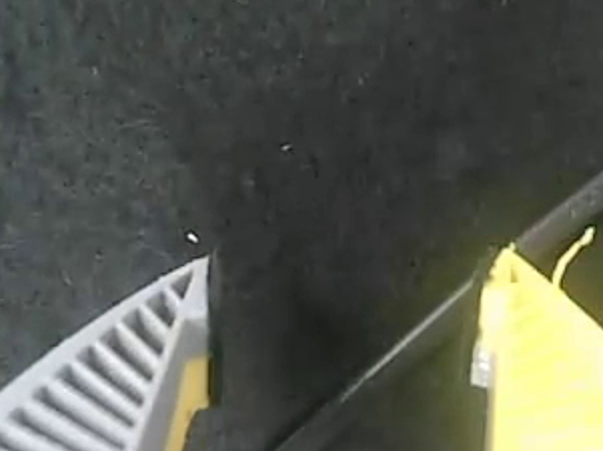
Give me the range from the camera to the spot at (75, 1).
A: 1.1 in
B: 11.9 in
C: 5.4 in
D: 2.5 in
-> C
Find out if the spot at (393, 33) is farther than 4 in from the camera
A: No
B: Yes
-> B
From where this photo was taken, how far away is the spot at (311, 113)?
A: 5.5 in
B: 10.4 in
-> A
